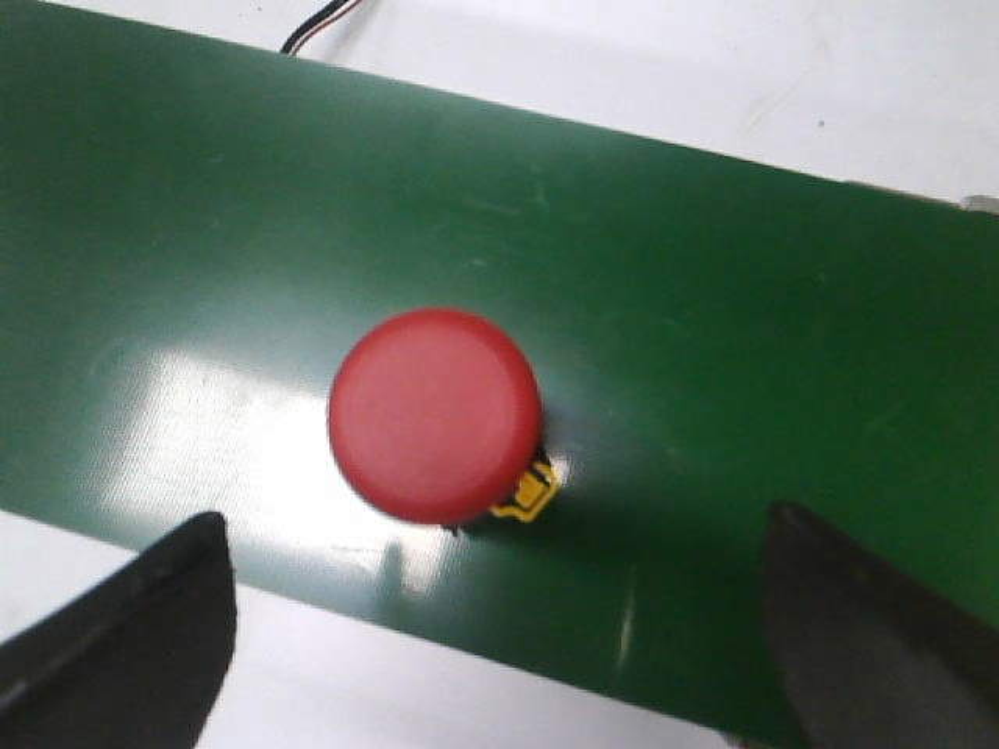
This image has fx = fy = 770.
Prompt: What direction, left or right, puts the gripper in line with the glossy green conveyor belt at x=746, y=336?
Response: Right.

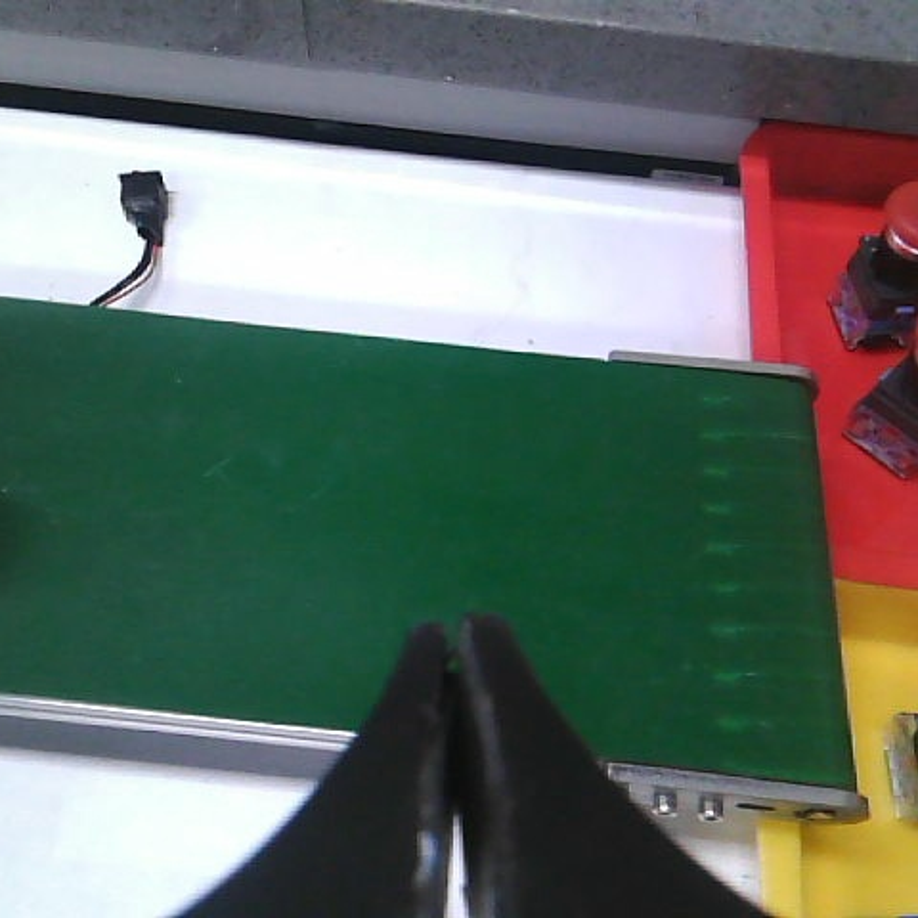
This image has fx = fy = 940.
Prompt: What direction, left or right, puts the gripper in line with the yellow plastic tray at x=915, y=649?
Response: Right.

